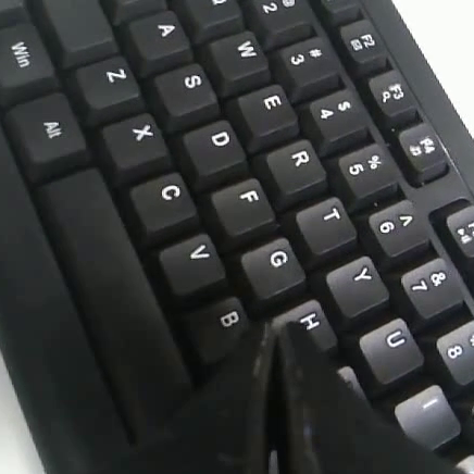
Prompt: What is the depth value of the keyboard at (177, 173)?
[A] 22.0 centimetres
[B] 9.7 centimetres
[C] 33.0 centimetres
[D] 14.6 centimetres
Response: [D]

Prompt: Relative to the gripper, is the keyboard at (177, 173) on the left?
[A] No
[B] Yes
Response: [B]

